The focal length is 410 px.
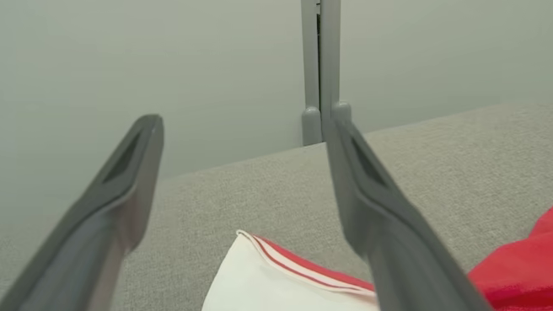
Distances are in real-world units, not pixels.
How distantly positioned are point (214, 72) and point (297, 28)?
17.7 cm

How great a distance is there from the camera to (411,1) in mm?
815

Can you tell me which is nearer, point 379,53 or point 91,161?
point 91,161

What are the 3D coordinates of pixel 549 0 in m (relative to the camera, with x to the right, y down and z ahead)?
(0.600, -0.342, 0.928)

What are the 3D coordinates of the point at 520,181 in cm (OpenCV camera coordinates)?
(22.1, 2.3, 40.1)

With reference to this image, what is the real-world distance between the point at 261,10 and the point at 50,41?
368mm

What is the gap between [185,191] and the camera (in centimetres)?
42.4

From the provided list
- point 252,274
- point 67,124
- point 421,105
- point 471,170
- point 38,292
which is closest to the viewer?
point 38,292

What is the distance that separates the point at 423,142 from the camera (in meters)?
0.481

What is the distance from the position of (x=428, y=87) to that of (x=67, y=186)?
0.780m

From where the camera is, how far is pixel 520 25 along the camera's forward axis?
935 millimetres

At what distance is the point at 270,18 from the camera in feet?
2.428

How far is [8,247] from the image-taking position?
36.3cm

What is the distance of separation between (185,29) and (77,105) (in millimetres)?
234

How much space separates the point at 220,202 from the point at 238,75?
0.424 meters

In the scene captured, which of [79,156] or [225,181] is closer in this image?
[225,181]

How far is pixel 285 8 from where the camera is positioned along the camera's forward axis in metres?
0.741

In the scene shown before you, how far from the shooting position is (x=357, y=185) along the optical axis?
0.088 meters

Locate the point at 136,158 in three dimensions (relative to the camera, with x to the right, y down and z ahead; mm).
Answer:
(-31, 1, 88)

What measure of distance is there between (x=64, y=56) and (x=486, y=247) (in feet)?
2.115

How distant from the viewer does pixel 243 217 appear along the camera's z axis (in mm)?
377

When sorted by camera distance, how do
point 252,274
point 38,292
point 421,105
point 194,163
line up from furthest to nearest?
1. point 421,105
2. point 194,163
3. point 252,274
4. point 38,292
